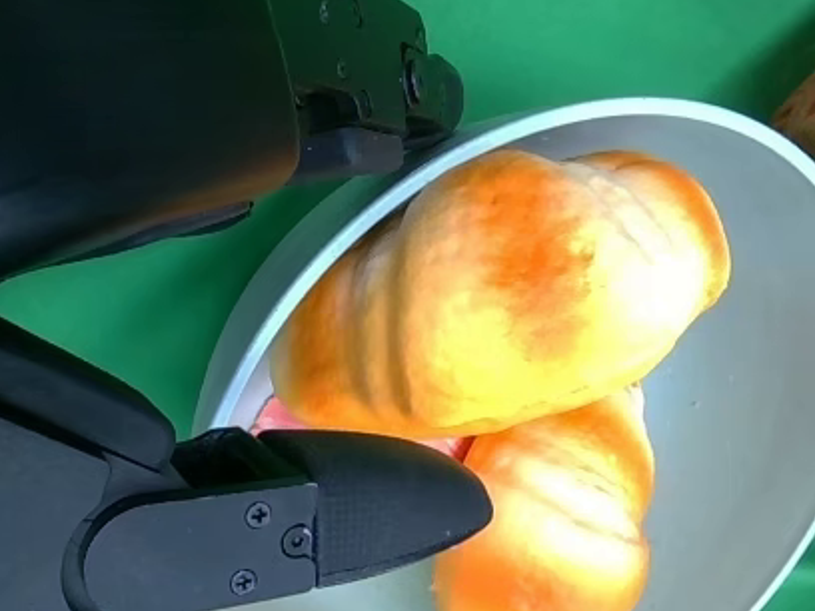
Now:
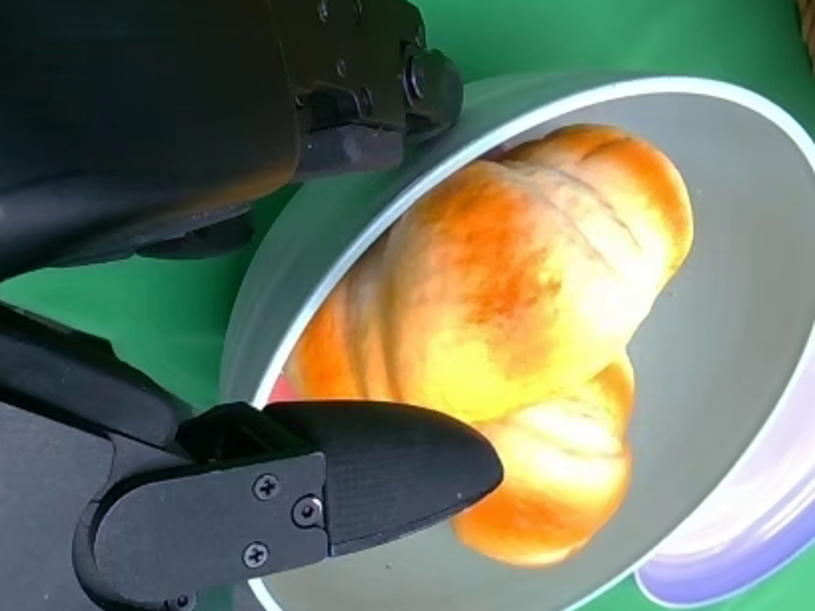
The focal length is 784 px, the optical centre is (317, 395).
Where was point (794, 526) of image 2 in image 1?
out of view
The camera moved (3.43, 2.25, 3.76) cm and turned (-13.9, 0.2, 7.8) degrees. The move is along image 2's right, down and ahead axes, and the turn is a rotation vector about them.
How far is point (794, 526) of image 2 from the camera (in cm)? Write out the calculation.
In image 1: out of view, so can't triangulate
Depth ≈ 49.6 cm
